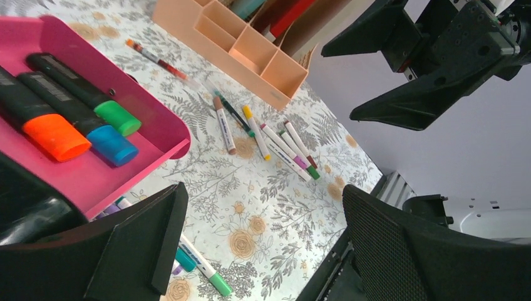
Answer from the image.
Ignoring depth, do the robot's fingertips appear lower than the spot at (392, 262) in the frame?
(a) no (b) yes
(a) no
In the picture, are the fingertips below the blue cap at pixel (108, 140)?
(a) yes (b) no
(a) yes
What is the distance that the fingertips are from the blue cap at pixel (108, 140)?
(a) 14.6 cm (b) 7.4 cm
(a) 14.6 cm
